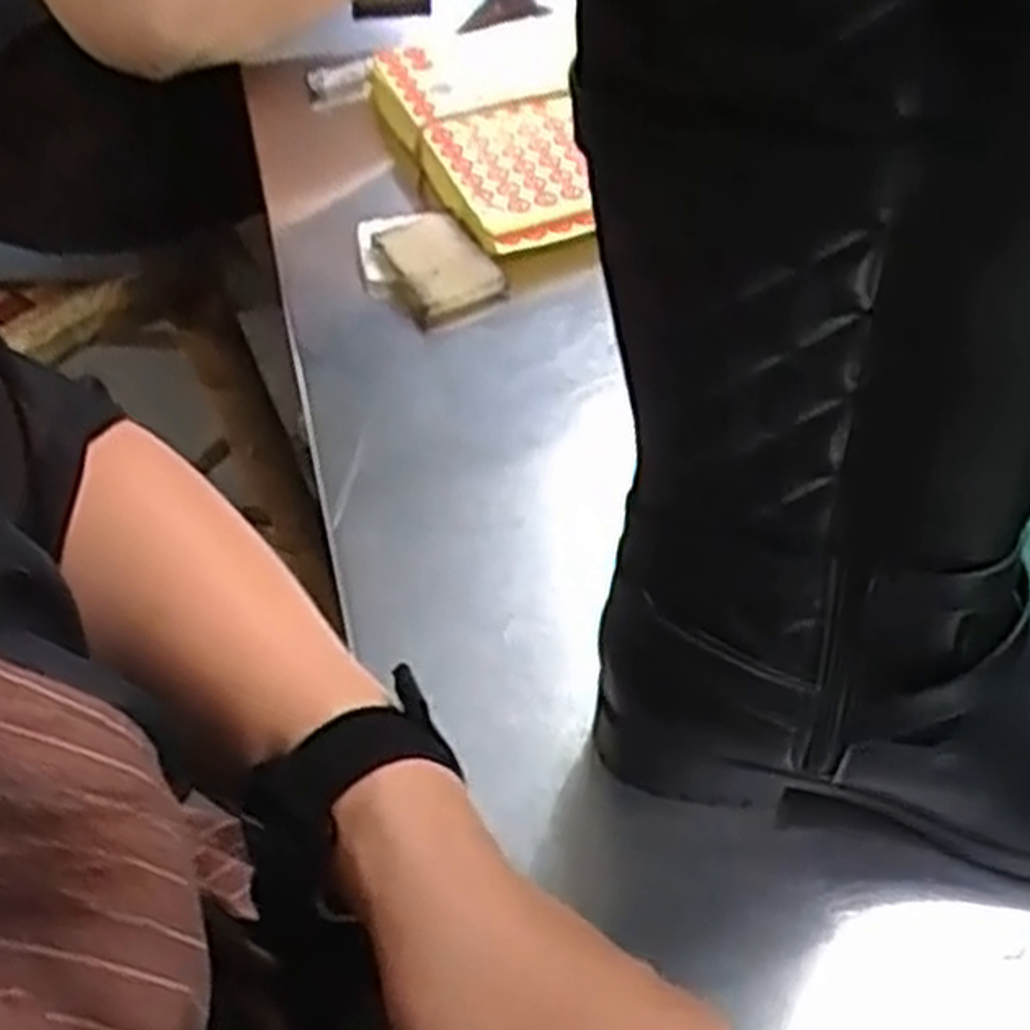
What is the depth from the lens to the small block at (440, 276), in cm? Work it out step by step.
Opposite edges: (417, 215), (464, 315)
Physical size parallel to the image plane ≈ 5.4 cm
Size in the image = sqrt((464 - 417)^2 + (315 - 215)^2) = 110 px
Focal length ≈ 1270 px
Distance = focal length * physical size / size in the image = 1270 * 5.4 / 110 = 62.3 cm
